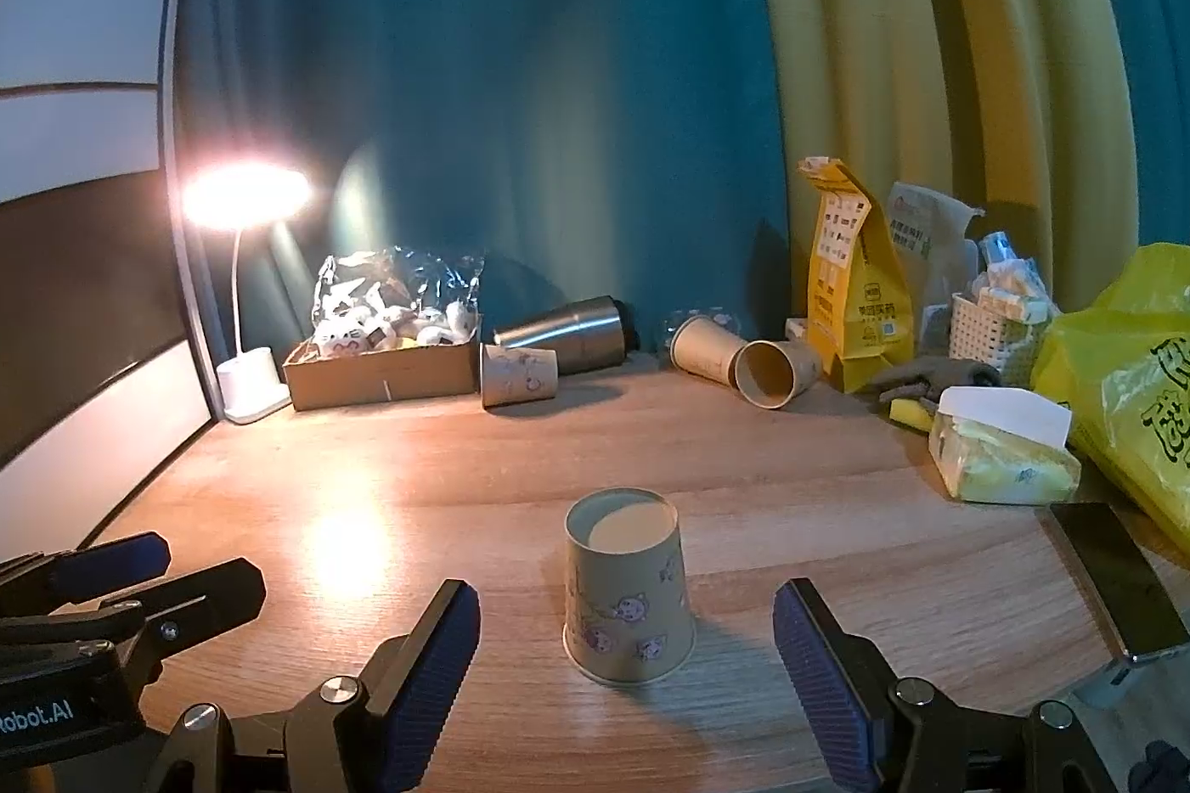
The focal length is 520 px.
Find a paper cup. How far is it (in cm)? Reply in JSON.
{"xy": [631, 625], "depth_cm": 23.7}
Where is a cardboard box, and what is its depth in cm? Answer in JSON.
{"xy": [404, 372], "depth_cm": 59.1}
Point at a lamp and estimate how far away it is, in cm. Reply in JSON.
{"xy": [234, 199], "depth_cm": 48.3}
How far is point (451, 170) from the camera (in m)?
0.586
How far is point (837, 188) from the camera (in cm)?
49.8
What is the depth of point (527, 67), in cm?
52.7
